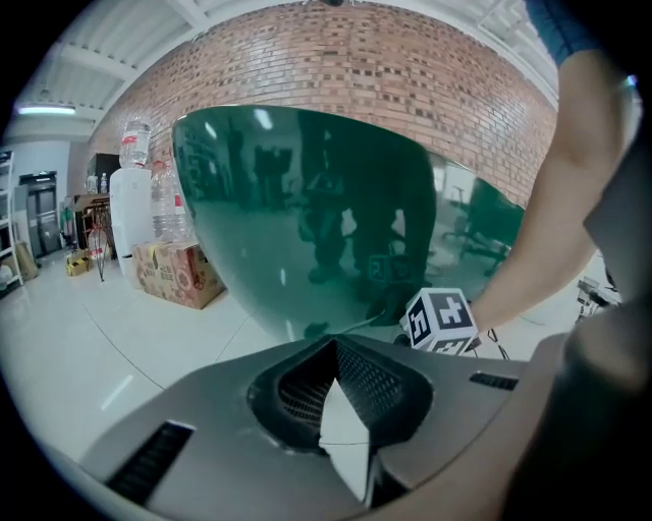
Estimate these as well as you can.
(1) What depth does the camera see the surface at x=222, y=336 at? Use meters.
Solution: 0.486 m
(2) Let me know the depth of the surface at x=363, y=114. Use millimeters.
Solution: 692 mm
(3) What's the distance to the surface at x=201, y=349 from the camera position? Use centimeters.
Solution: 39.9 cm
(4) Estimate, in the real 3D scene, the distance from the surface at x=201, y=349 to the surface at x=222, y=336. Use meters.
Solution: 0.097 m
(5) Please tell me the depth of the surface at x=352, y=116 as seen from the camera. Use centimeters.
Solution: 69.8 cm
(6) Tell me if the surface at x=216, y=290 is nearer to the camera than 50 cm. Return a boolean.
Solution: false
